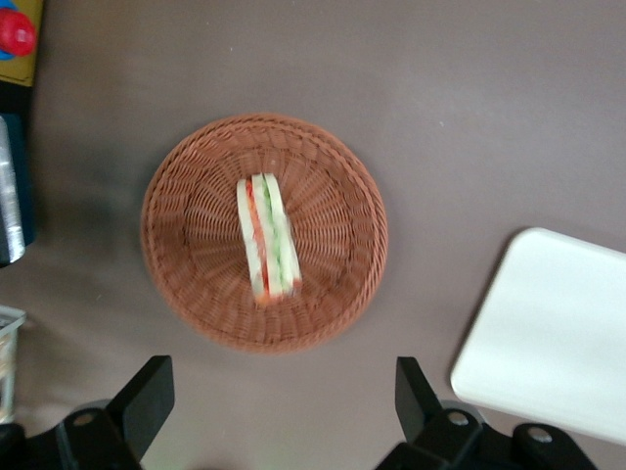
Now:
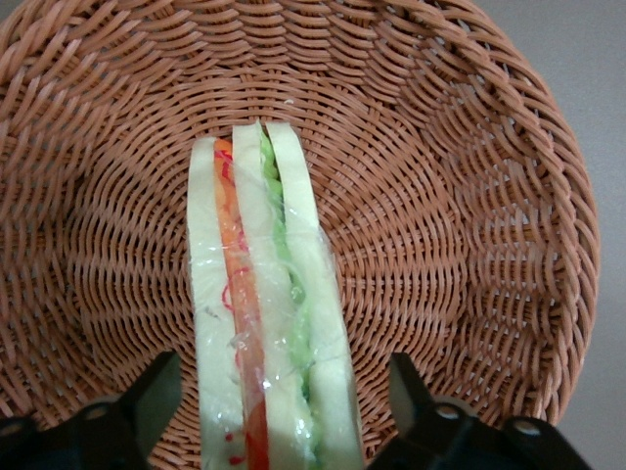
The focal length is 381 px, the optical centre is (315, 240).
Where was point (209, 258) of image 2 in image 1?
[247, 224]
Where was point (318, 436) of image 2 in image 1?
[282, 275]
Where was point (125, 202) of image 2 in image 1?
[208, 203]
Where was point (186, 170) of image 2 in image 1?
[232, 189]
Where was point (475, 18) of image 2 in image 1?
[333, 140]
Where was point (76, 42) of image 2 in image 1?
[194, 149]
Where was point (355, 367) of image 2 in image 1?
[307, 270]
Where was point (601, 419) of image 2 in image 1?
[422, 293]
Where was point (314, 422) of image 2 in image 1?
[281, 271]
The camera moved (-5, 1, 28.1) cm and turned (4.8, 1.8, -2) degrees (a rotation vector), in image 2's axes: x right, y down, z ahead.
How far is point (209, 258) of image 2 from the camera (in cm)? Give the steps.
In image 1: (247, 224)
Lens distortion: small
Corrected for the turn = (247, 224) rotated by (-4.8, -1.8, 2) degrees = (235, 253)
Disparity in x = 235 - 209 = 26 px
Pixels from centre = 235 - 315 = -80 px
Depth = (focal length · move right - pixels from centre · move ahead) / disparity = (381 · (-5) - (-80) · 28.1) / 26 = (-1905 - (-2248)) / 26 = 343 / 26 = 13.2 cm
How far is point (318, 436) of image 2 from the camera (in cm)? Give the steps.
In image 1: (282, 275)
Lens distortion: small
Corrected for the turn = (282, 275) rotated by (-4.8, -1.8, 2) degrees = (268, 306)
Disparity in y = 306 - 436 = -130 px
Pixels from centre = 306 - 240 = 66 px
Depth = (focal length · move down - pixels from centre · move ahead) / disparity = (381 · 1 - 66 · 28.1) / (-130) = (381 - 1854.6) / (-130) = -1473.6 / (-130) = 11.3 cm
